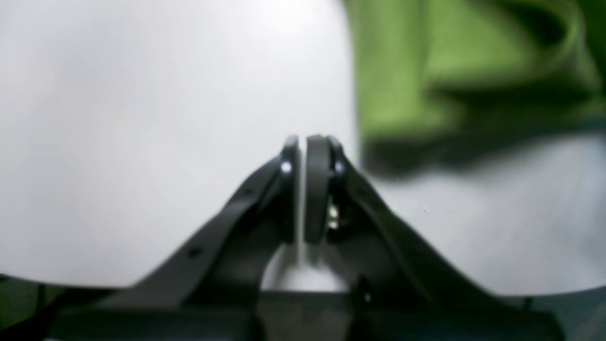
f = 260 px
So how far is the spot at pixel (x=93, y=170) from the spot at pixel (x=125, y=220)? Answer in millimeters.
It comes to 31 millimeters.
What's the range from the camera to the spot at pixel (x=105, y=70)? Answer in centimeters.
About 12.8 centimeters from the camera.
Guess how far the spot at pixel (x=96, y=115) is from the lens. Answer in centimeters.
The spot at pixel (x=96, y=115) sits about 13.1 centimeters away.
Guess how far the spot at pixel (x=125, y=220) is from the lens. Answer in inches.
Maybe 5.4 inches.
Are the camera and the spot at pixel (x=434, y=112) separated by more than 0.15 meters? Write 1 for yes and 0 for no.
0
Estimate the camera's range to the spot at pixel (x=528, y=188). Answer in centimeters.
Looks like 12.4 centimeters.
